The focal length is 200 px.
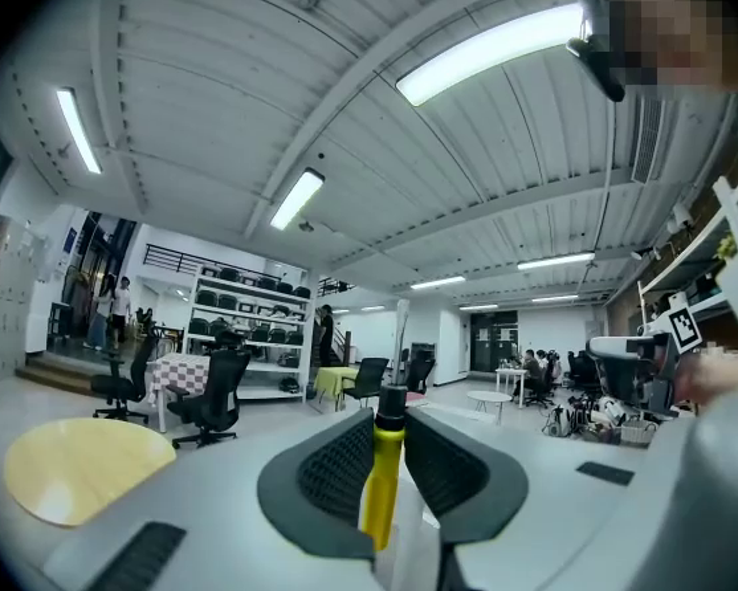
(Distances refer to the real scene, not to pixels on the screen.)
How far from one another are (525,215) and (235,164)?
12.029 feet

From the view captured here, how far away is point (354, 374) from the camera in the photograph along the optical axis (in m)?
3.196

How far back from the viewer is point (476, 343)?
6.029 metres

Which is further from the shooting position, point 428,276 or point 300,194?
point 428,276

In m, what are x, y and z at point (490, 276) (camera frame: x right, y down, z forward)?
(2.613, -0.446, 3.867)

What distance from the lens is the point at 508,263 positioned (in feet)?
11.650

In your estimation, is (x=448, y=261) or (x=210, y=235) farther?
(x=448, y=261)

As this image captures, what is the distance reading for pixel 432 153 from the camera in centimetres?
166.9

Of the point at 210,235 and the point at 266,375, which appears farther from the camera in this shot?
the point at 266,375

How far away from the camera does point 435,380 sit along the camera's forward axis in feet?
17.757

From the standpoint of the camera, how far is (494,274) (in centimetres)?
380.7

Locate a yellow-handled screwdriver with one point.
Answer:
[383,479]

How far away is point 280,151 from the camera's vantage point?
177.7 cm

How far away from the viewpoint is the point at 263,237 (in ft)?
11.931

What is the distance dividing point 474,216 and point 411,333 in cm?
442.8

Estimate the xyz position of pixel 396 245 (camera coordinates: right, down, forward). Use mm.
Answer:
(444, -811, 3188)

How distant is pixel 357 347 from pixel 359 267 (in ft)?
9.546

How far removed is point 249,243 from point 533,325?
305.39 inches
